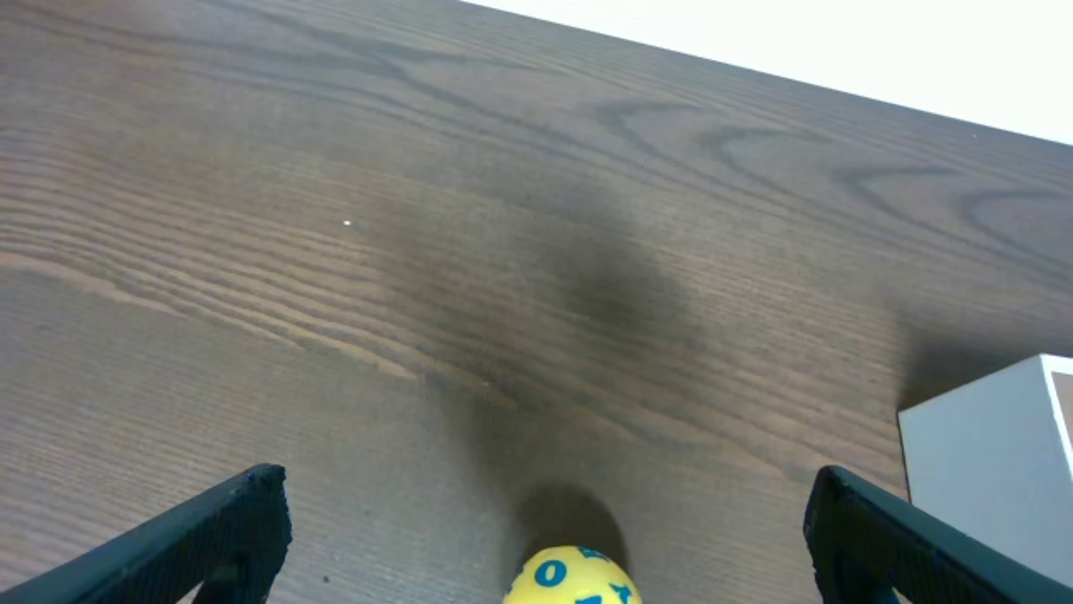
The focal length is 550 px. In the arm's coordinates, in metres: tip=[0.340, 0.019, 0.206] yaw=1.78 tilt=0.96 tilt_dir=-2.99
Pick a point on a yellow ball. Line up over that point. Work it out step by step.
Yellow ball: pixel (572, 576)
Going straight down, the gripper lands at: (500, 565)
Error right in the picture ≈ 0.030 m
Error up in the picture ≈ -0.006 m
Picture right, in the arm's axes = (cos(yaw), sin(yaw)) = (cos(1.78), sin(1.78)) = (-0.208, 0.978)
Picture up, in the arm's axes = (-sin(yaw), cos(yaw)) = (-0.978, -0.208)
Move = error right × picture right + error up × picture up = 0.030 × (-0.208, 0.978) + (-0.006) × (-0.978, -0.208) = (0.000, 0.031) m
Goal = tip + move = (0.340, 0.019) + (0.000, 0.031) = (0.340, 0.050) m
Distance to move = √(0.000² + 0.031²) = 0.031 m
Lined up before the move (within 0.02 m)? 0.031 ≥ 0.02, so no
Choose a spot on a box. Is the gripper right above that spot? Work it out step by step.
Box: pixel (984, 437)
Going straight down, the gripper lands at: (500, 565)
Error right in the picture ≈ 0.244 m
Error up in the picture ≈ 0.060 m
Picture right, in the arm's axes = (cos(yaw), sin(yaw)) = (cos(1.78), sin(1.78)) = (-0.208, 0.978)
Picture up, in the arm's axes = (-sin(yaw), cos(yaw)) = (-0.978, -0.208)
Move = error right × picture right + error up × picture up = 0.244 × (-0.208, 0.978) + 0.060 × (-0.978, -0.208) = (-0.109, 0.226) m
Goal = tip + move = (0.340, 0.019) + (-0.109, 0.226) = (0.231, 0.245) m
Distance to move = √((-0.109)² + 0.226²) = 0.251 m
Lined up (within 0.02 m)? 0.251 ≥ 0.02, so no
